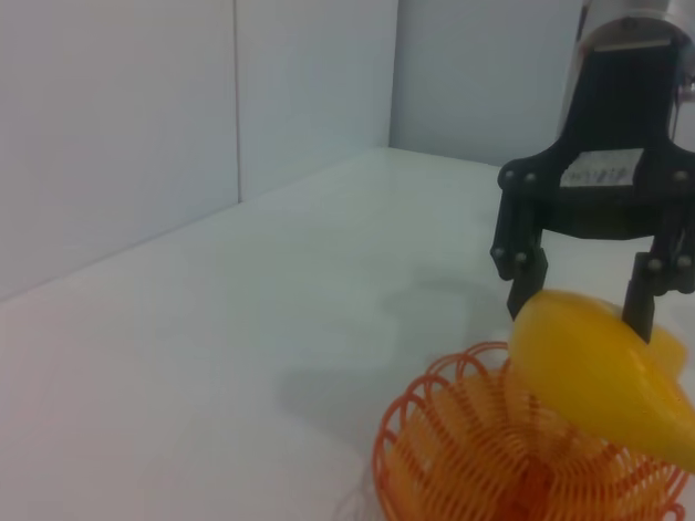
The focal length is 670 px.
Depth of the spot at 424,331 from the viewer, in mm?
That's 478mm.
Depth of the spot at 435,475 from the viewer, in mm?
That's 309mm.
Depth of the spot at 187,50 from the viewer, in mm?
That's 587mm.
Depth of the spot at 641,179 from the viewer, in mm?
That's 311mm.
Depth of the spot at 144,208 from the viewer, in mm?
That's 588mm.
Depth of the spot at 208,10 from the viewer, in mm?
That's 598mm.
